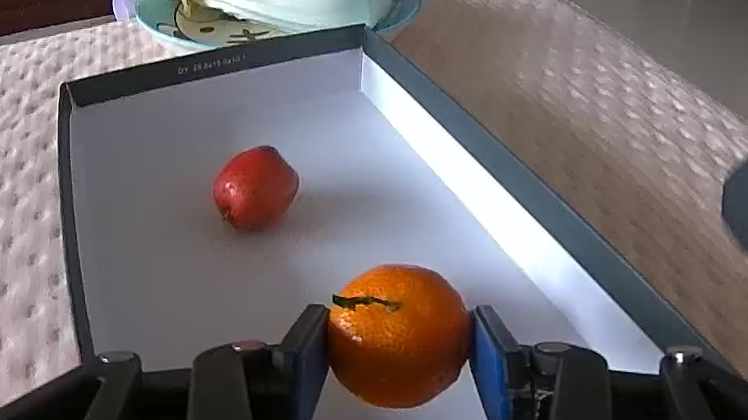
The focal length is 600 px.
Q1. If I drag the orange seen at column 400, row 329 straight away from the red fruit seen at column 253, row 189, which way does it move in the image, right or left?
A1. right

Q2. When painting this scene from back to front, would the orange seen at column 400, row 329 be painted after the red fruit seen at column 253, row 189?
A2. yes

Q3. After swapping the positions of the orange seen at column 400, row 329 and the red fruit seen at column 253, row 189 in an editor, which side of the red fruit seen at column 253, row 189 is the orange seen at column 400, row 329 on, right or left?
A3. left

